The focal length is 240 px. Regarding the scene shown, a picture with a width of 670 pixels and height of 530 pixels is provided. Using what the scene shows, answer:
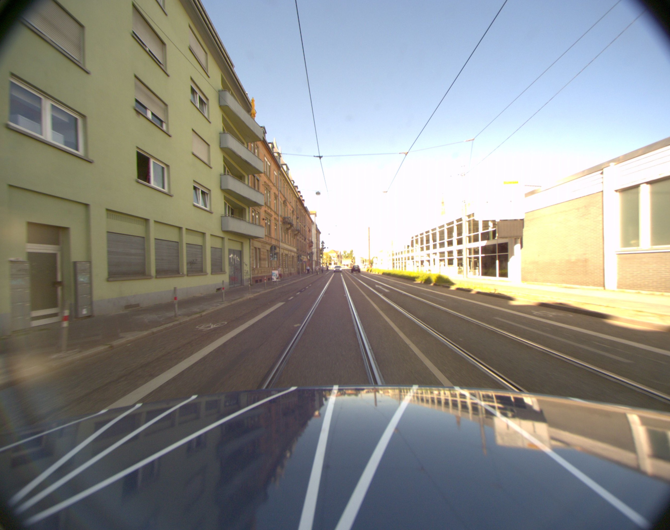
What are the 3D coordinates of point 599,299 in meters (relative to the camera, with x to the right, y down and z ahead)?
(10.55, 1.25, 9.44)

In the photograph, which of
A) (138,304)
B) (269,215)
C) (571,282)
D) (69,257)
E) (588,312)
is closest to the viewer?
(69,257)

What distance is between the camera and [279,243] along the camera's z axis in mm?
30066

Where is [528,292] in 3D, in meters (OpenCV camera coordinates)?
(9.76, 1.25, 11.97)

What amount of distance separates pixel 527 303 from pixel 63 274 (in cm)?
1536

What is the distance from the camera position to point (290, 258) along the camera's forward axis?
36.8 m

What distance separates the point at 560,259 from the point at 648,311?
6996 mm

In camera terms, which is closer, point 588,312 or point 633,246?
point 588,312

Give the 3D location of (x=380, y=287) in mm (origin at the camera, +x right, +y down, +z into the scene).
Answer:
(3281, 1451, 17465)

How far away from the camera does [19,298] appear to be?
223 inches

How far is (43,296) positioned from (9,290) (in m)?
1.07

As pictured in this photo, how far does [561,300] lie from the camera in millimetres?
9440

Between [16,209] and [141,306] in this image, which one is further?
[141,306]

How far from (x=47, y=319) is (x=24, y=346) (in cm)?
162

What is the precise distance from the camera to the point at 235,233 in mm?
15958

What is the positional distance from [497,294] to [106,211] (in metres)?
17.1

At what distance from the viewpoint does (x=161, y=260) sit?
10498 millimetres

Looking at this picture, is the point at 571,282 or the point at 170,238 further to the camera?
the point at 571,282

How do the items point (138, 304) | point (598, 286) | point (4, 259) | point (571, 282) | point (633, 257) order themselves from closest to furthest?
point (4, 259)
point (138, 304)
point (633, 257)
point (598, 286)
point (571, 282)

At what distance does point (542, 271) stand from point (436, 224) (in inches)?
629

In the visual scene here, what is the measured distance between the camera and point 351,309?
9.21 meters

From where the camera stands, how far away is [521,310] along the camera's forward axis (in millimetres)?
8148

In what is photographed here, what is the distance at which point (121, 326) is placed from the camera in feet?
22.7
